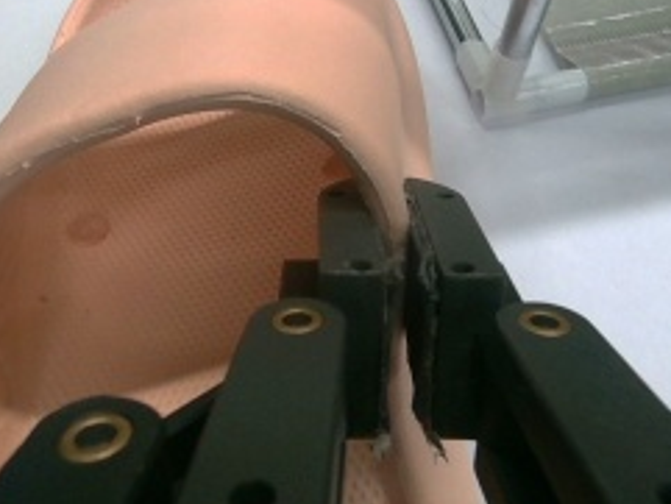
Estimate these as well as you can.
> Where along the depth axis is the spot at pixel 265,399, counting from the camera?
0.06 metres.
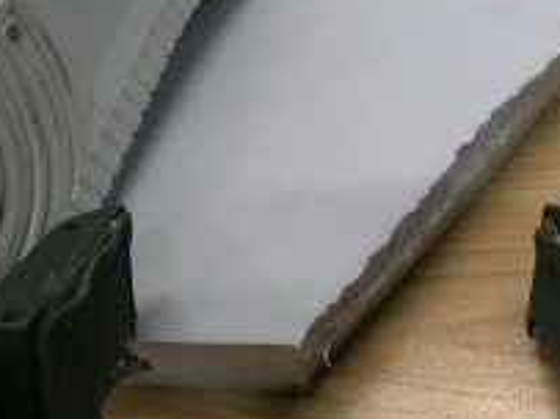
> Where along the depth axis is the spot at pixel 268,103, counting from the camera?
0.14 metres.
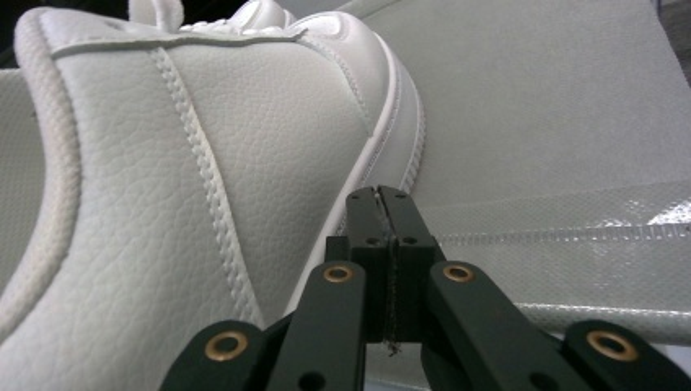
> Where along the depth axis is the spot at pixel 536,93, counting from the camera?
0.15 metres.
